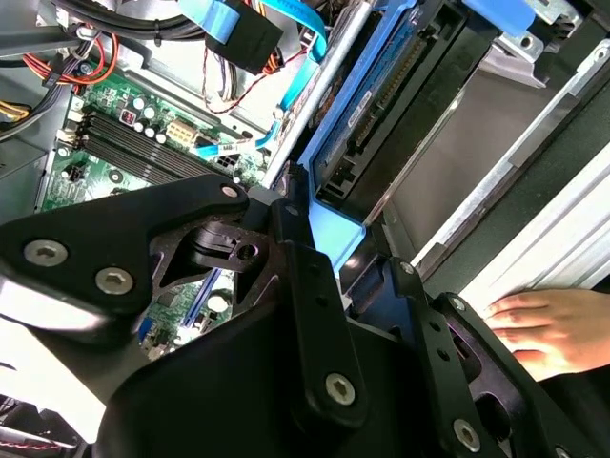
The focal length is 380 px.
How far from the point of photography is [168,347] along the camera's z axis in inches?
16.11

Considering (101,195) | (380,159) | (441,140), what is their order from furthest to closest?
(101,195)
(441,140)
(380,159)

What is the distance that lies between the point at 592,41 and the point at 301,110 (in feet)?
0.355

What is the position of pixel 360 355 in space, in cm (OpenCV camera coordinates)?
(1.2, 2.8, 8.2)

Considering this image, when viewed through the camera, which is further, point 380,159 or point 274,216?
point 380,159

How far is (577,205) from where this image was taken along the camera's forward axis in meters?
0.350

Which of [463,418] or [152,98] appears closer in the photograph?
[463,418]

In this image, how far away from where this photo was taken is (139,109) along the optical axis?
285 mm

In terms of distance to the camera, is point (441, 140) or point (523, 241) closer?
point (441, 140)

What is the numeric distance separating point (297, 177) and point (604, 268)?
15.75 inches

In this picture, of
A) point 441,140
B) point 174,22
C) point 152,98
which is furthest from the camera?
point 152,98

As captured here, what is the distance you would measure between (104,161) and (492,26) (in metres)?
0.300

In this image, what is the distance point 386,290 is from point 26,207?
0.348m

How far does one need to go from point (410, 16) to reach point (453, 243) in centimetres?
9.5

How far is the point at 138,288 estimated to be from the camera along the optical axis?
6.7 centimetres

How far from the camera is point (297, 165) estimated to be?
156 millimetres

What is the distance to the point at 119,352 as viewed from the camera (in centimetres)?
6.6

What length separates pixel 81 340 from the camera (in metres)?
0.063

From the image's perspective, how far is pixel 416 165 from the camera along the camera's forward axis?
0.284 m

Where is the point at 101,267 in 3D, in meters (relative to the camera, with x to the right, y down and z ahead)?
(-0.036, 0.007, 0.067)

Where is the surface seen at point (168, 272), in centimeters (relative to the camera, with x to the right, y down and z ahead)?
(-3.8, 1.3, 10.5)

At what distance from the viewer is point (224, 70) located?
0.861ft

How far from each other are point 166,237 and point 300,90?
0.165 m
